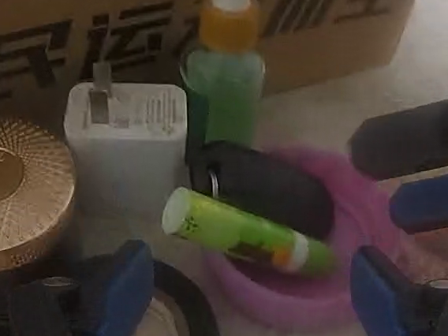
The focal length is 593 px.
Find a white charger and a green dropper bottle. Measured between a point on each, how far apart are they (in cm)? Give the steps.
White charger: pixel (127, 131), depth ≈ 19.3 cm
Green dropper bottle: pixel (225, 63), depth ≈ 20.4 cm
Difference in the image plane ≈ 3.9 cm
Depth difference = 20.4 − 19.3 = 1.1 cm
Straight-line distance = √(difference in the image plane² + depth difference²) = √(3.9² + 1.1²) = 4.1 cm
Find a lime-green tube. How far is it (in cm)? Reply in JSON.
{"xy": [246, 233], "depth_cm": 18.3}
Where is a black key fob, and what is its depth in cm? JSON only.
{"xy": [267, 189], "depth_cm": 20.4}
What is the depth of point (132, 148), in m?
0.19
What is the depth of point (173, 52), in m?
0.23
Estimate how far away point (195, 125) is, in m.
0.22
